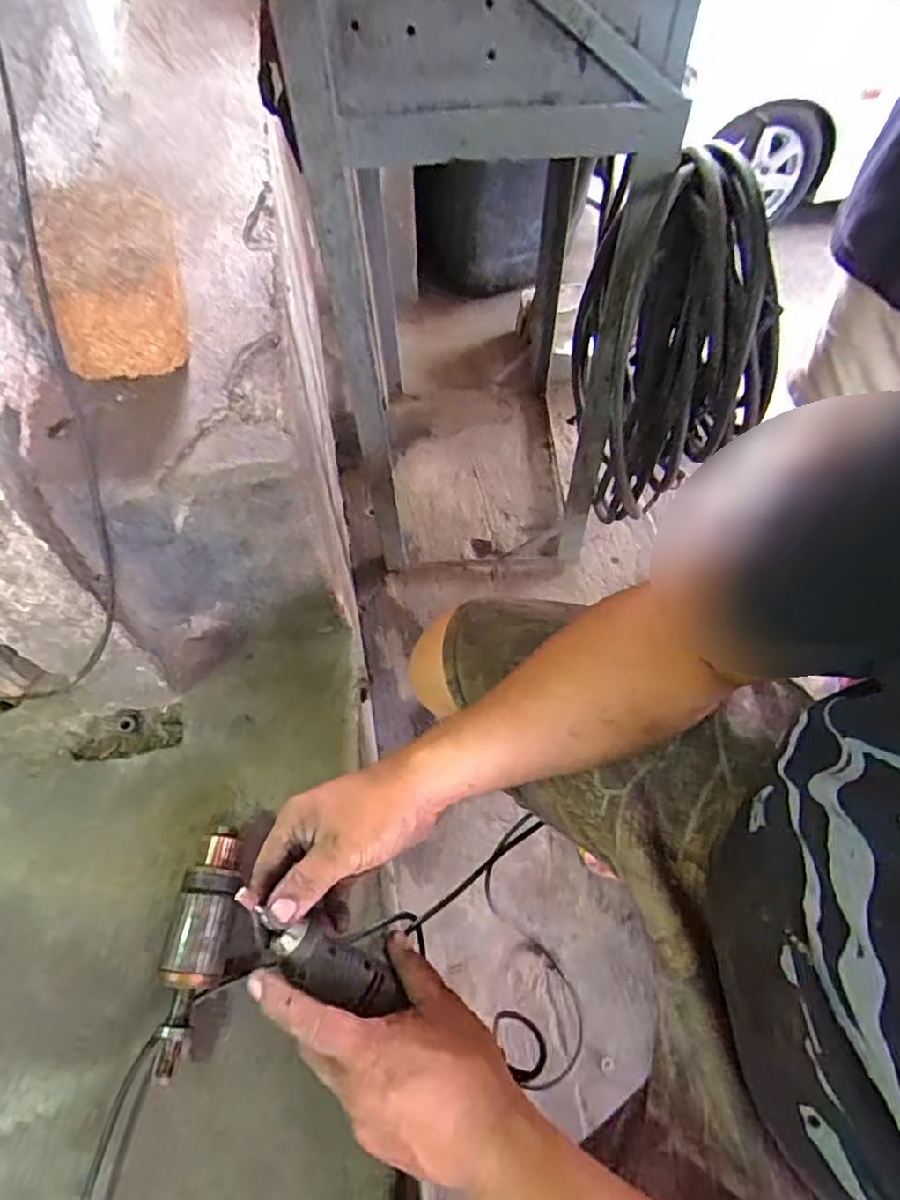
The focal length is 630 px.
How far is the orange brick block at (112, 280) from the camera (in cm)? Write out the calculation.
Opposite edges: (93, 178), (132, 379)
Physical size ≈ 16.9 cm
Size in pixels = √((132 - 93)² + (379 - 178)²) = 205 px
Distance from the camera = focal length · physical size / size in pixels = 630 · 16.9 / 205 = 51.9 cm
